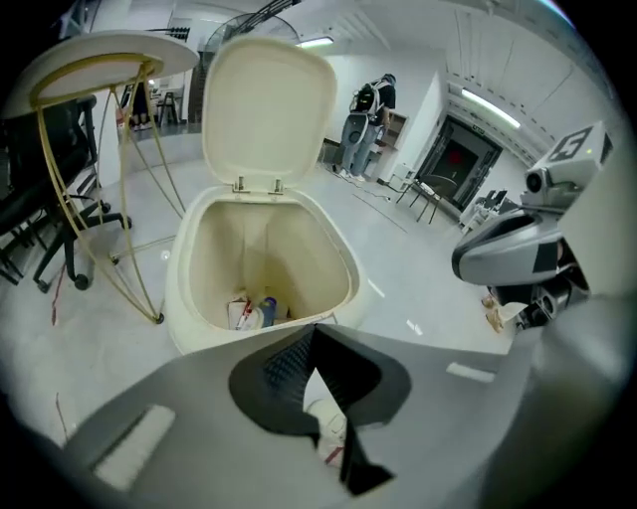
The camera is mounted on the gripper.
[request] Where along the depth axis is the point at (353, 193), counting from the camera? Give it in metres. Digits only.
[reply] 1.702
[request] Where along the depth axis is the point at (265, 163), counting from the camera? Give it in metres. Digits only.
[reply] 0.249
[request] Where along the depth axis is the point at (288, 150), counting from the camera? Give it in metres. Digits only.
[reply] 0.241
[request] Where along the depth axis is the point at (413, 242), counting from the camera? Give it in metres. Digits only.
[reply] 1.295
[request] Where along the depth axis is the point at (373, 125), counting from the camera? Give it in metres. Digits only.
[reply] 1.644
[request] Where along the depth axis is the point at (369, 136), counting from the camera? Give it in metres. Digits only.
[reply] 1.772
